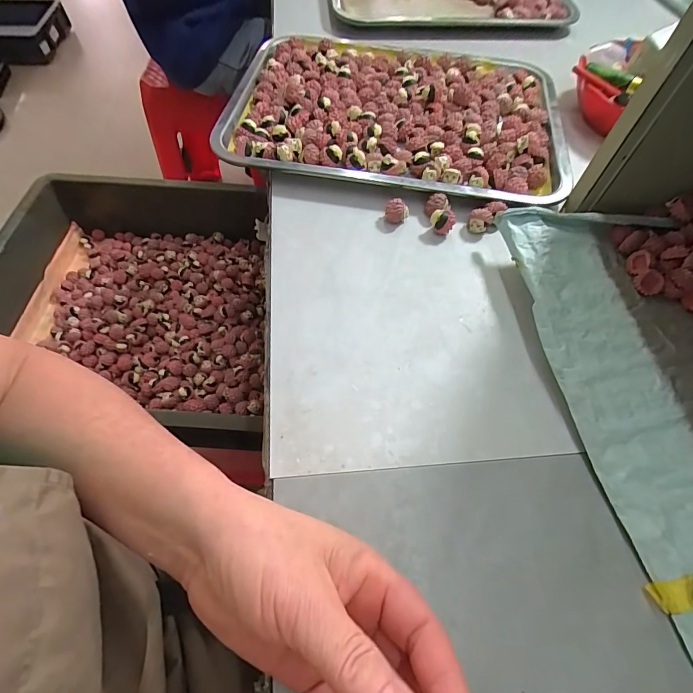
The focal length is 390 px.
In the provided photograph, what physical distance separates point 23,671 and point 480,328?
308 millimetres

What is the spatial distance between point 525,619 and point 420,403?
13.3cm

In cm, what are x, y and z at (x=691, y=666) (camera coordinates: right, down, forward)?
(17.9, 16.6, 20.2)

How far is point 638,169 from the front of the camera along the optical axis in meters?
0.319

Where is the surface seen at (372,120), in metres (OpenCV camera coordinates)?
(0.027, -0.239, 0.413)

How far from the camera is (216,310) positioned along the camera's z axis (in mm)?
625

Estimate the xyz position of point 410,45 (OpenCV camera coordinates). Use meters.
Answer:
(0.089, -0.416, 0.540)

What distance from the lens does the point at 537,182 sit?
0.382 metres

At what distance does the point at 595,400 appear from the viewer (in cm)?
26.4

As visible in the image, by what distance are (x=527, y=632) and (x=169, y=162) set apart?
135.7 cm

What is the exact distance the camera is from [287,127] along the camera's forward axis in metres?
0.404

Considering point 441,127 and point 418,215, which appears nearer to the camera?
point 418,215

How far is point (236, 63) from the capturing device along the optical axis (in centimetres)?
85.3

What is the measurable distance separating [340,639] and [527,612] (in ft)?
0.408

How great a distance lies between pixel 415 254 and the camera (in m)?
0.349

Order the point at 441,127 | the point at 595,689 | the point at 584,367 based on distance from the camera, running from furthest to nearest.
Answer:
the point at 441,127 > the point at 584,367 > the point at 595,689

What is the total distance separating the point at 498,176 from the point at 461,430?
0.256 m

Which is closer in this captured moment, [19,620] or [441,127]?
[19,620]

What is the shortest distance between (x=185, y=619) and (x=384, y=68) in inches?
23.68

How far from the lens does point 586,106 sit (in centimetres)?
43.7

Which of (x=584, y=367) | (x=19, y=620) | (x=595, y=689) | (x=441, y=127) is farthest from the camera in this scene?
(x=441, y=127)

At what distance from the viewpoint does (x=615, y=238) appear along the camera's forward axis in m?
0.333
